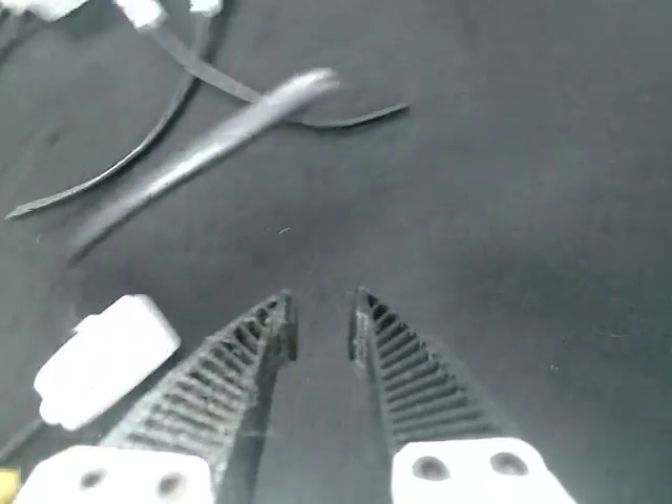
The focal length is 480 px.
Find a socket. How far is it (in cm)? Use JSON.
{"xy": [105, 357], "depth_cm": 19.8}
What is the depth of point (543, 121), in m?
0.209
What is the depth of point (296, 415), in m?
0.203
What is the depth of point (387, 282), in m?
0.206
